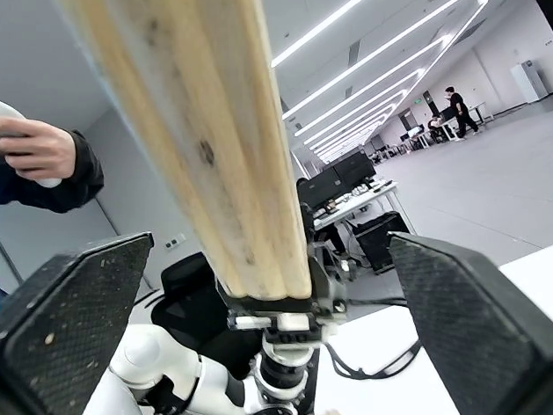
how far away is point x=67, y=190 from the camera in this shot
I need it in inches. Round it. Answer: 18 in
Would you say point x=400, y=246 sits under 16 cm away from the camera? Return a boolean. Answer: true
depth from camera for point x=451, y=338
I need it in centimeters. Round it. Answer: 6 cm
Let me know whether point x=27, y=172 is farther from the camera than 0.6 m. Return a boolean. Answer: false
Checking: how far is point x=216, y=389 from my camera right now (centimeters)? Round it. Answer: 32 cm
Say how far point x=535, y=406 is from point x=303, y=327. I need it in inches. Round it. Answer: 7 in
